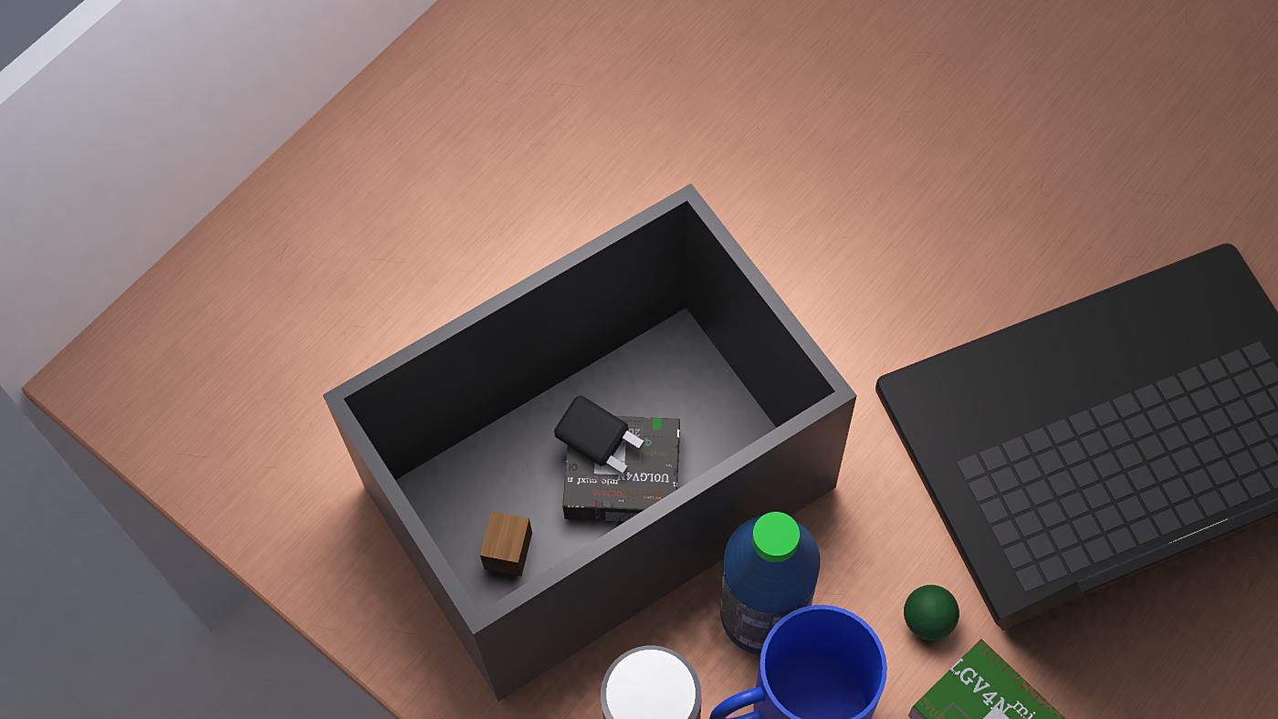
How far back from the lens is the laptop at column 1100, row 432? [m] Just the number.
1.31
Which is closer to where the photo was taken from, the bottle at column 766, row 577 or the spot at pixel column 729, row 395?
bottle at column 766, row 577
How far away from the viewer does the block at column 506, row 543 sit? [m] Just the number.
1.25
From where this photo was taken, how far away is the spot at pixel column 346, row 618? [m] Just the number.
1.27
Measure how far the bottle at column 766, row 577 and the ball at column 931, row 612 are from each other. [m] Just the number.
0.16
Depth reading at the spot at pixel column 612, row 318? [m] Just the number.
1.31
What's the range from the camera to the spot at pixel column 820, row 536? [m] Just the number.
1.29
What's the range from the camera to the ball at column 931, row 612? [m] Just the number.
1.22
